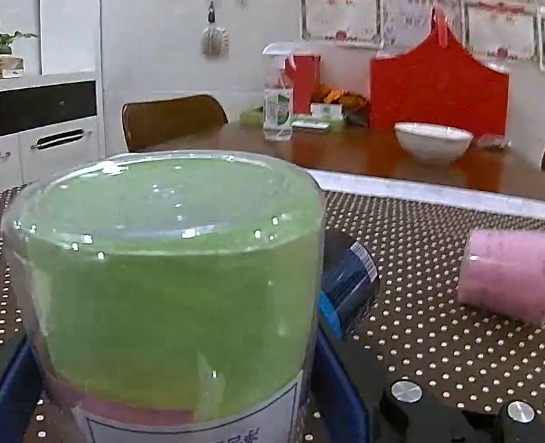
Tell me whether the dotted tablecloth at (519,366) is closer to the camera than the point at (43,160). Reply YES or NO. YES
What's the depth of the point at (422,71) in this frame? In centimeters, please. 107.7 cm
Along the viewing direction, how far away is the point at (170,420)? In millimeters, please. 76 mm
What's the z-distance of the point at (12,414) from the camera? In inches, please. 2.9 in
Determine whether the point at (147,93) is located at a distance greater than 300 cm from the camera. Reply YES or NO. NO
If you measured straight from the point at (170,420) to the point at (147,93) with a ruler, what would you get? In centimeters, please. 163.7 cm
